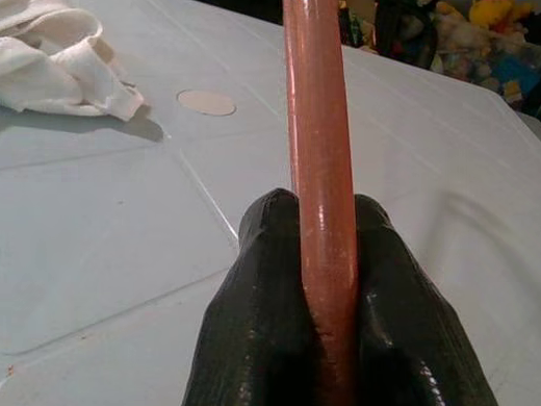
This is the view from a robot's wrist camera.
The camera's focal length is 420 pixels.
Q: Which one's further back, the surface at column 192, row 65 or the surface at column 224, row 175?
[1] the surface at column 224, row 175
[2] the surface at column 192, row 65
A: [2] the surface at column 192, row 65
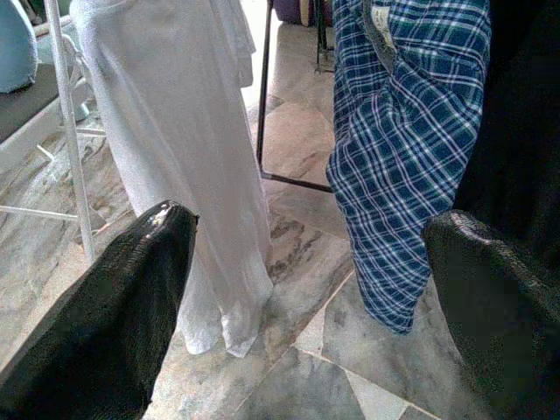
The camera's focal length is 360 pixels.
Q: Which one's further back, the surface at column 290, row 283 or the surface at column 423, row 276?
[1] the surface at column 290, row 283
[2] the surface at column 423, row 276
A: [1] the surface at column 290, row 283
